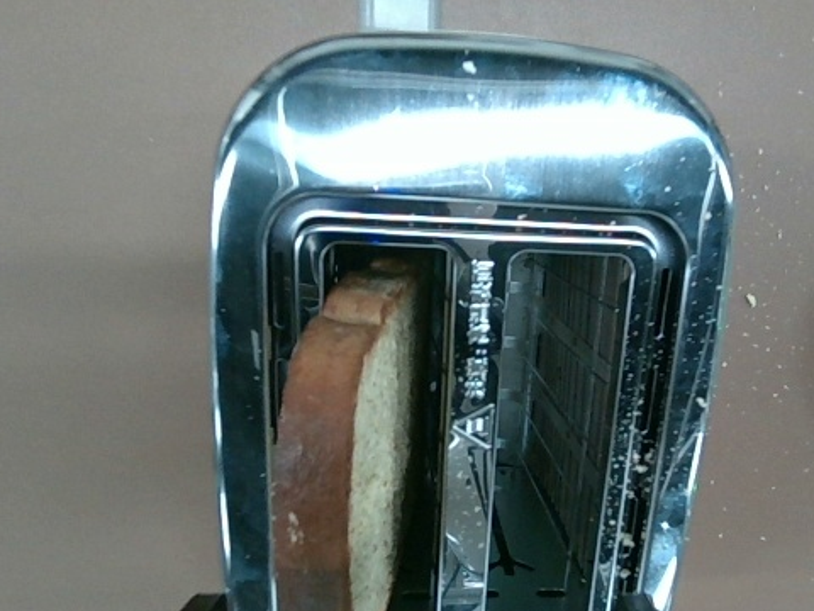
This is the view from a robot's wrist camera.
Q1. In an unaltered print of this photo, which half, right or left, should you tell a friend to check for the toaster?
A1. right

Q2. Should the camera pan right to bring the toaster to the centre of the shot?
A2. yes

